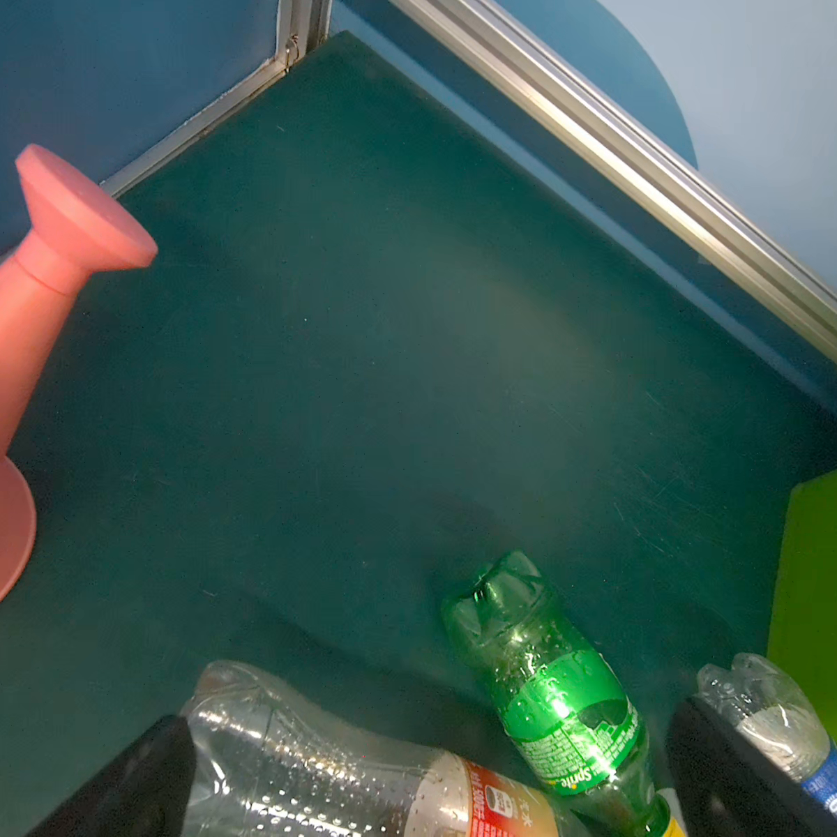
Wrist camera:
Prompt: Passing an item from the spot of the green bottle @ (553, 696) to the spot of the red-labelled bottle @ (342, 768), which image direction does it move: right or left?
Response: left

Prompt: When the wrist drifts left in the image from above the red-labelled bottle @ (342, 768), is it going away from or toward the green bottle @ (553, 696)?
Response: away from

